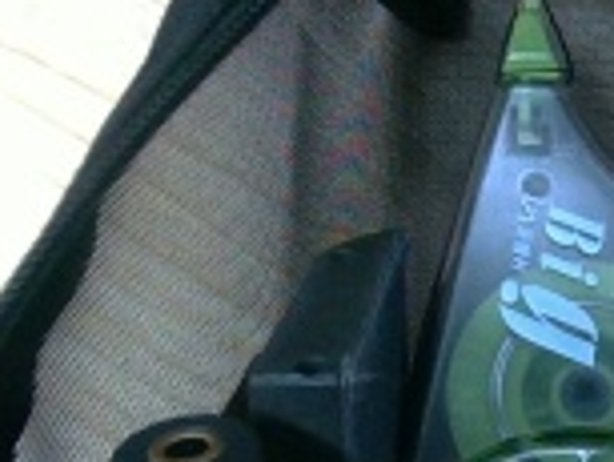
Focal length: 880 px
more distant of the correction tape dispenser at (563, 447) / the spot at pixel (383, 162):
spot at pixel (383, 162)
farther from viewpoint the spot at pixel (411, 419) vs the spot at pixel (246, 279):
spot at pixel (246, 279)
